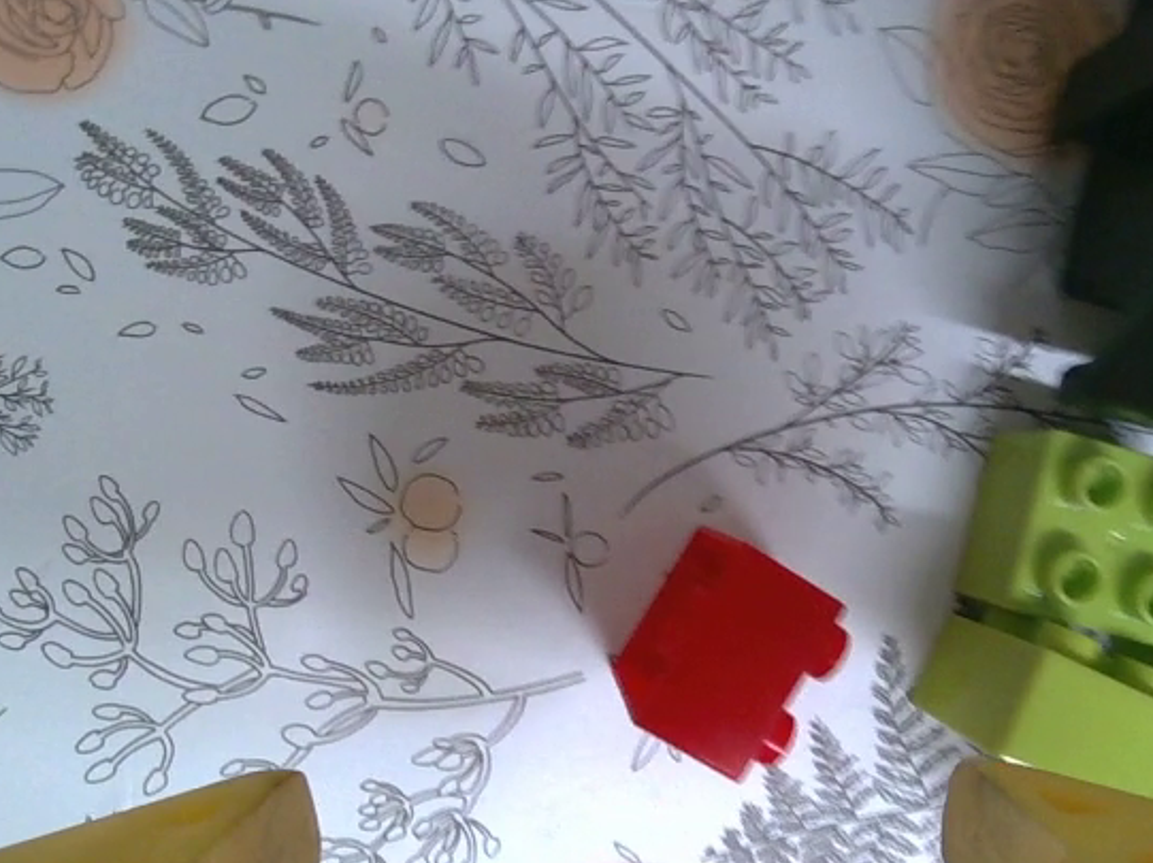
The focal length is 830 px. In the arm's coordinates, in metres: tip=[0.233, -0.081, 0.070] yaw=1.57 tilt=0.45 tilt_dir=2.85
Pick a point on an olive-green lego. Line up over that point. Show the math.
Olive-green lego: pixel (1087, 529)
Where the gripper would land: (583, 679)
Error right in the picture ≈ 0.084 m
Error up in the picture ≈ 0.027 m
Picture right, in the arm's axes = (cos(yaw), sin(yaw)) = (cos(1.57), sin(1.57)) = (0.001, 1.000)
Picture up, in the arm's axes = (-sin(yaw), cos(yaw)) = (-1.000, 0.001)
Move = error right * picture right + error up * picture up = 0.084 * (0.001, 1.000) + 0.027 * (-1.000, 0.001) = (-0.027, 0.084) m
Target = tip + move = (0.233, -0.081) + (-0.027, 0.084) = (0.206, 0.003) m
Distance to move = sqrt((-0.027)^2 + 0.084^2) = 0.088 m
Lined up already (within 0.02 m)? 0.088 >= 0.02, so no
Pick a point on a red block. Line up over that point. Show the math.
Red block: pixel (732, 631)
Where the gripper would land: (583, 679)
Error right in the picture ≈ 0.020 m
Error up in the picture ≈ 0.013 m
Picture right, in the arm's axes = (cos(yaw), sin(yaw)) = (cos(1.57), sin(1.57)) = (0.001, 1.000)
Picture up, in the arm's axes = (-sin(yaw), cos(yaw)) = (-1.000, 0.001)
Move = error right * picture right + error up * picture up = 0.020 * (0.001, 1.000) + 0.013 * (-1.000, 0.001) = (-0.013, 0.020) m
Target = tip + move = (0.233, -0.081) + (-0.013, 0.020) = (0.220, -0.061) m
Distance to move = sqrt((-0.013)^2 + 0.020^2) = 0.024 m
Lined up already (within 0.02 m)? 0.024 >= 0.02, so no
